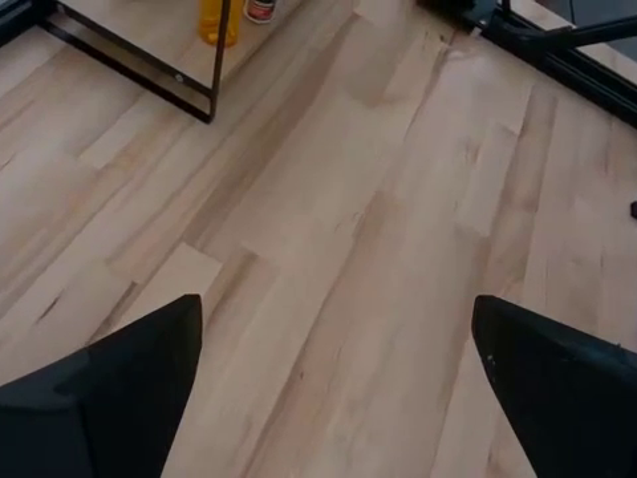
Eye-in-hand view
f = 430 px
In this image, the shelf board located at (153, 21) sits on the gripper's left.
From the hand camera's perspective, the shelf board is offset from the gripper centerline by 12 cm up.
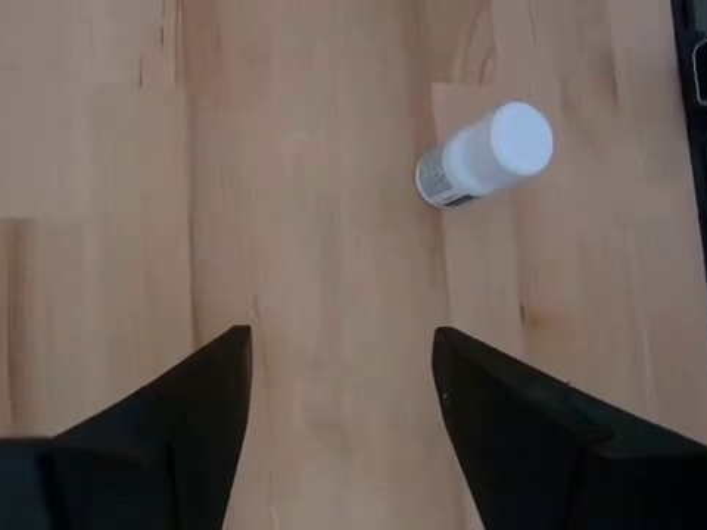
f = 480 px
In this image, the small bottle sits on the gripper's right.
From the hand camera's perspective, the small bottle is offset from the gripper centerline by 3 cm up.
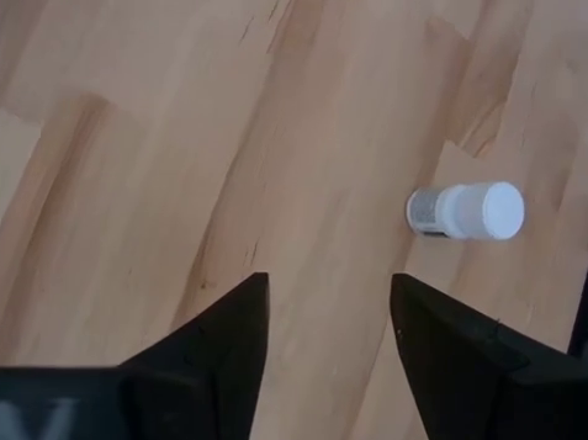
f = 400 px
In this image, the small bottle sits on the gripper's right.
